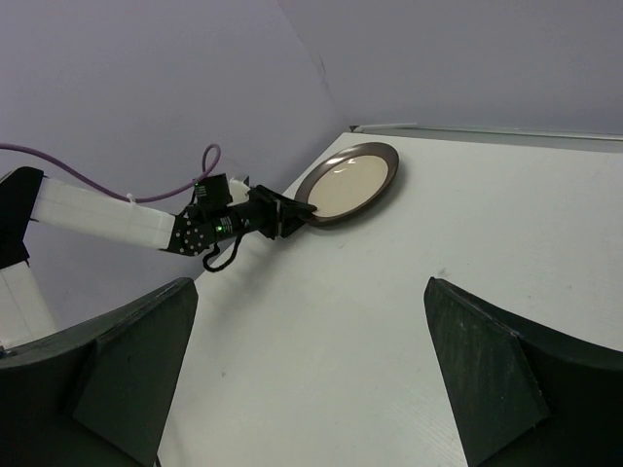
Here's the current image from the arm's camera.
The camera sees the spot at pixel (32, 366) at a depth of 65mm.
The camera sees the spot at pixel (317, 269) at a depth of 634mm.
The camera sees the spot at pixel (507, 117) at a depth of 630mm.
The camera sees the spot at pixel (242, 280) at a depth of 726mm.
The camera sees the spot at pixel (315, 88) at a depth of 911mm.
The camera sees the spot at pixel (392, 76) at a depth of 751mm.
